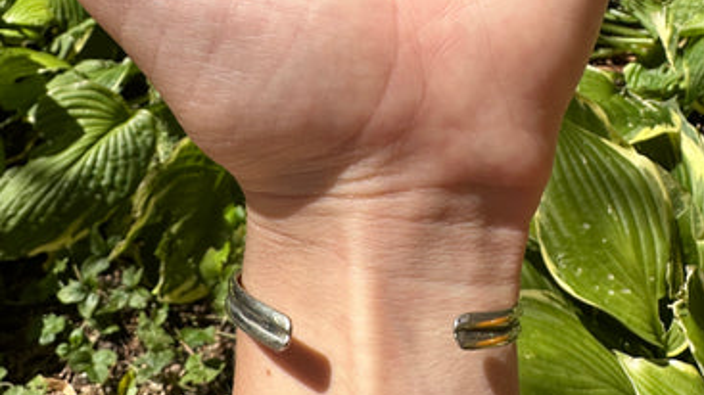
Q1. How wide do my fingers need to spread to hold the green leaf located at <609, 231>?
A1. ~8.7 centimetres

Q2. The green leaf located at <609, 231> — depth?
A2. ~92.4 centimetres

